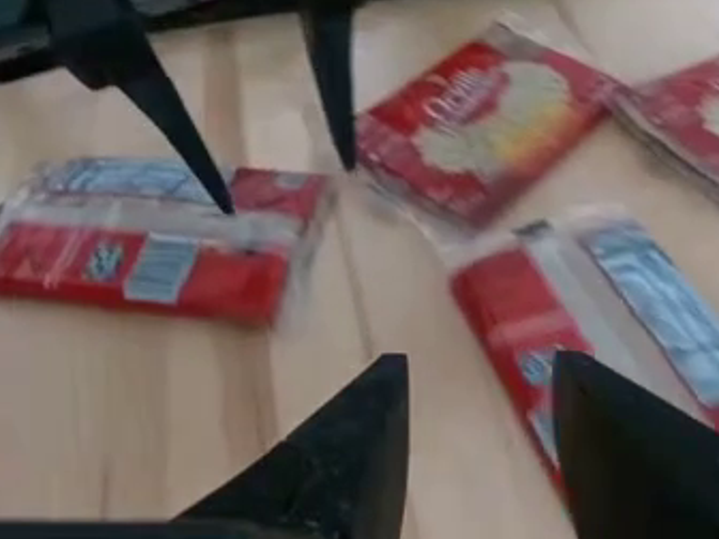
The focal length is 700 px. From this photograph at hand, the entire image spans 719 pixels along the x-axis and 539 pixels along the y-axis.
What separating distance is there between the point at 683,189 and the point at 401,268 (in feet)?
0.528

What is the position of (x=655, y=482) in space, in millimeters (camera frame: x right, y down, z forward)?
(30, 21, 68)

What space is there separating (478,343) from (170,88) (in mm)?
166

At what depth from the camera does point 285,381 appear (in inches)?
12.03

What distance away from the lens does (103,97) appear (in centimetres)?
46.4

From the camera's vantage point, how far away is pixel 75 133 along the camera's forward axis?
0.440m

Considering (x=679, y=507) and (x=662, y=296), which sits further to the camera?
(x=662, y=296)

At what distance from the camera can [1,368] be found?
1.067ft

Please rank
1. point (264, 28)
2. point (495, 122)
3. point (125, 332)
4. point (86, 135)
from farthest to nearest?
point (264, 28) → point (86, 135) → point (495, 122) → point (125, 332)

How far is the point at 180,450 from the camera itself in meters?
0.289

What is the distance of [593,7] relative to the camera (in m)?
0.489

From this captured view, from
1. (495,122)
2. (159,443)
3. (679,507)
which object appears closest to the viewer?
(679,507)

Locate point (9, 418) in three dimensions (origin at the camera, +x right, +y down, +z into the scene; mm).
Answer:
(-149, 64, 307)

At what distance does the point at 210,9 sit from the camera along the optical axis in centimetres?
50.9

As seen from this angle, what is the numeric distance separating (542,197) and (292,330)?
5.96 inches

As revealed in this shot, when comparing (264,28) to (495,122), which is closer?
(495,122)

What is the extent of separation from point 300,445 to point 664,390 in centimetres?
23.9

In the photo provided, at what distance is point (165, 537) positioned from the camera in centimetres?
3.6

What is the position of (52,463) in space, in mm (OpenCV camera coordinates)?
(-124, 79, 291)

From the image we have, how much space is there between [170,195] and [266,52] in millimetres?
162

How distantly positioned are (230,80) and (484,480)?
0.317 metres

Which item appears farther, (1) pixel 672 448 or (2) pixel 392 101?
(2) pixel 392 101

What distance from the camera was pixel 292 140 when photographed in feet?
1.368
